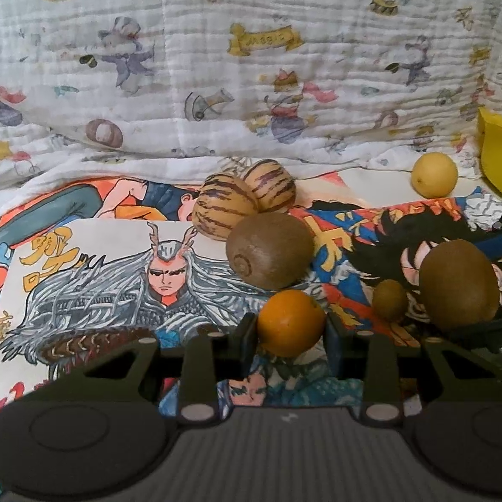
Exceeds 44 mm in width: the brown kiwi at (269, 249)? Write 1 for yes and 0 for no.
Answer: 1
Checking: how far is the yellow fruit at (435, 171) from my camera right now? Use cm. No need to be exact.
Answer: 33 cm, roughly.
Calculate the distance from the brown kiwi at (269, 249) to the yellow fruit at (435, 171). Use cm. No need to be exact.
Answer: My estimate is 23 cm.
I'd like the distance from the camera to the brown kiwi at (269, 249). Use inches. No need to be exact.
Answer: The brown kiwi at (269, 249) sits about 8 in away.
